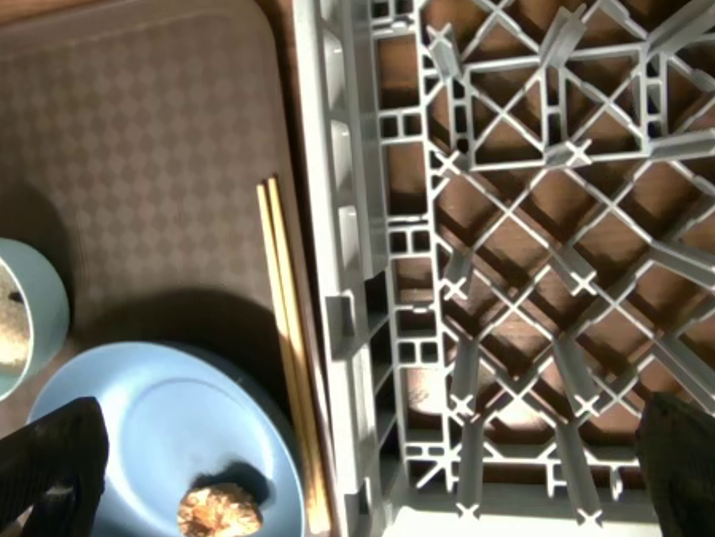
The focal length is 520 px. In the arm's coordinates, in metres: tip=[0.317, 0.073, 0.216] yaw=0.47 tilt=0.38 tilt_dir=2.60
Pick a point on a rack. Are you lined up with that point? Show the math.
Rack: at (588, 206)
Where the gripper would land: (445, 289)
Gap right in the picture ≈ 0.074 m
Gap up in the picture ≈ 0.040 m
Picture right, in the arm's axes = (cos(yaw), sin(yaw)) = (cos(0.47), sin(0.47)) = (0.892, 0.453)
Picture up, in the arm's axes = (-sin(yaw), cos(yaw)) = (-0.453, 0.892)
Move = gap right * picture right + gap up * picture up = 0.074 * (0.892, 0.453) + 0.040 * (-0.453, 0.892) = (0.048, 0.069) m
Target = tip + move = (0.317, 0.073) + (0.048, 0.069) = (0.365, 0.142) m
Distance to move = sqrt(0.048^2 + 0.069^2) = 0.084 m
Lined up (within 0.02 m)? 0.084 >= 0.02, so no
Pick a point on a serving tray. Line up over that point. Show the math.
Serving tray: at (112, 126)
Where the gripper would land: (445, 289)
Gap right in the picture ≈ -0.233 m
Gap up in the picture ≈ 0.090 m
Picture right, in the arm's axes = (cos(yaw), sin(yaw)) = (cos(0.47), sin(0.47)) = (0.892, 0.453)
Picture up, in the arm's axes = (-sin(yaw), cos(yaw)) = (-0.453, 0.892)
Move = gap right * picture right + gap up * picture up = -0.233 * (0.892, 0.453) + 0.090 * (-0.453, 0.892) = (-0.249, -0.025) m
Target = tip + move = (0.317, 0.073) + (-0.249, -0.025) = (0.068, 0.048) m
Distance to move = sqrt((-0.249)^2 + (-0.025)^2) = 0.250 m
Lined up to begin with (within 0.02 m)? 0.250 >= 0.02, so no
